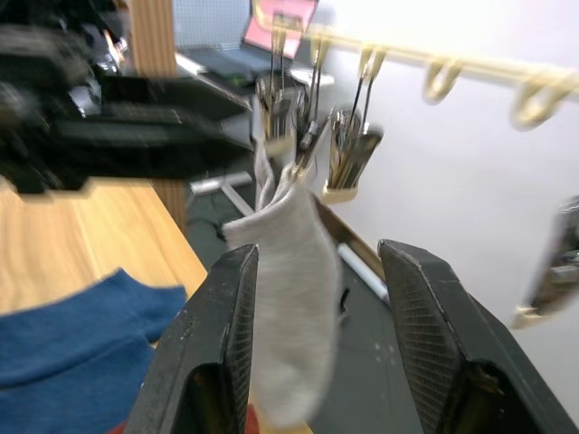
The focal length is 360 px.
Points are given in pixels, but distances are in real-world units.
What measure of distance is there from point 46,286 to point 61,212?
13.6 centimetres

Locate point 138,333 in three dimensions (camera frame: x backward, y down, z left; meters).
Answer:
(-0.315, 0.109, 0.134)

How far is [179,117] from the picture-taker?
0.406 ft

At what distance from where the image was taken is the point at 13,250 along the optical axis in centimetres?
39.7

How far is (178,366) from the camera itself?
59 mm

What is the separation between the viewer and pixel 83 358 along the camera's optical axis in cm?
28.8

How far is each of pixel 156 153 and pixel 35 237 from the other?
39.2cm

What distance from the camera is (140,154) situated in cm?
12.3

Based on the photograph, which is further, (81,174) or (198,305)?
(81,174)

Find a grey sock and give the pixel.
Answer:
[291, 298]

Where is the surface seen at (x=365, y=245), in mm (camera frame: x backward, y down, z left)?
(-1324, 125, -289)

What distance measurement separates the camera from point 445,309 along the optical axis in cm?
6.6

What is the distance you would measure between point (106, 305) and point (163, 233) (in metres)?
0.121

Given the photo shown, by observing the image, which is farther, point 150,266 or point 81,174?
point 150,266

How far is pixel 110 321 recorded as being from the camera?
321mm

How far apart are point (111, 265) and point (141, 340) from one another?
0.117 m

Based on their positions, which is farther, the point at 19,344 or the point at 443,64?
the point at 19,344

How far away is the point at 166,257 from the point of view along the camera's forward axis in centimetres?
40.2
